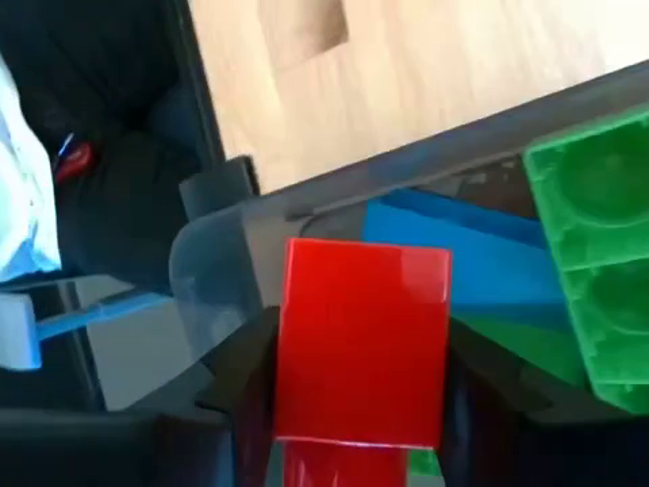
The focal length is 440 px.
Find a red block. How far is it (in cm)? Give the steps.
Location: (361, 359)
Edges: (355, 444), (369, 243)
Size in pixels = √((369 - 355)² + (444 - 243)²) = 201 px
Real size ≈ 3.9 cm
Depth = focal length · real size / size in pixels = 440 · 3.9 / 201 = 8.5 cm
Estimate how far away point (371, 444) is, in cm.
8.4
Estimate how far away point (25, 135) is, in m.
0.593
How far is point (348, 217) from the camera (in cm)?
22.3
